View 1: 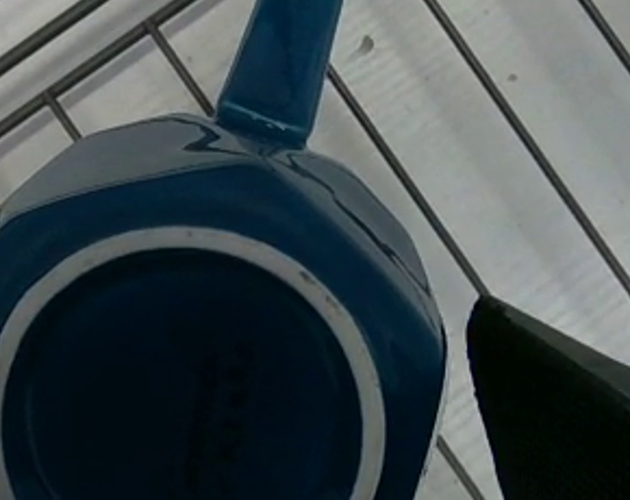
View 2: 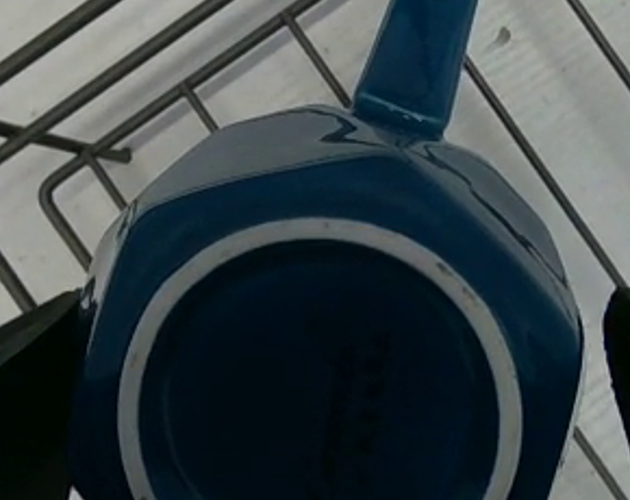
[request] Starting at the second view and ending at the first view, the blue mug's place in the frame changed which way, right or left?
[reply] left
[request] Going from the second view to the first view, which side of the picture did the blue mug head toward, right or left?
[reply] left
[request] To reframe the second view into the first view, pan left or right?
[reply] right
